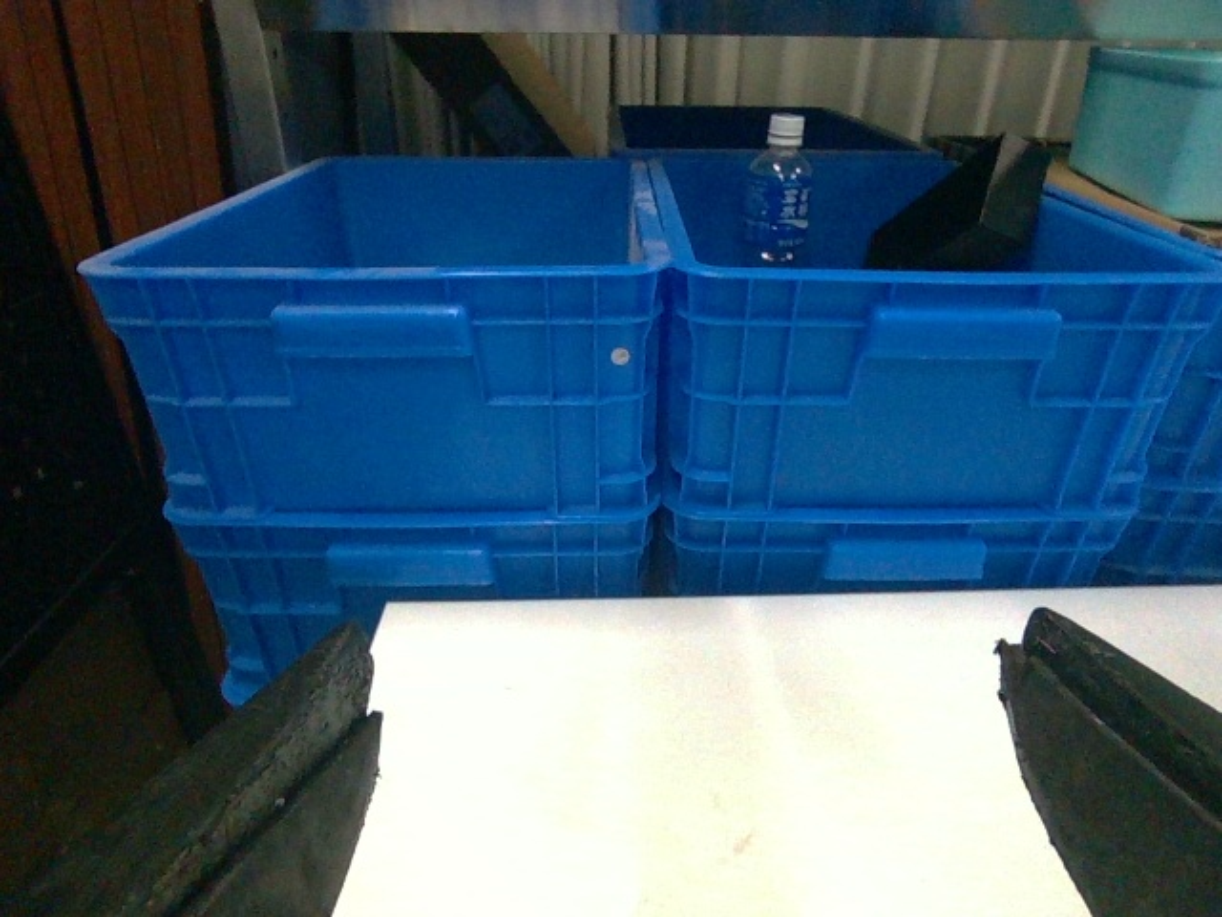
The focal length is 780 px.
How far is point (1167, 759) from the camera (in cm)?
7.6
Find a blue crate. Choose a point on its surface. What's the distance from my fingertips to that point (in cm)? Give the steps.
Where the fingertips would meet: pixel (695, 651), depth: about 10.0 cm
Blue crate: pixel (371, 335), depth: about 40.0 cm
Forward = object depth - fingertip depth = 40.0 - 10.0 = 30.0 cm
Right of the fingertips: about -14.2 cm
Down from the fingertips: about -9.6 cm
Total distance = sqrt(forward^2 + right^2 + down^2) = sqrt(30.0^2 + (-14.2)^2 + (-9.6)^2) = 34.6 cm
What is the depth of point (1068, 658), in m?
0.09
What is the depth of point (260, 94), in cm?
65.3
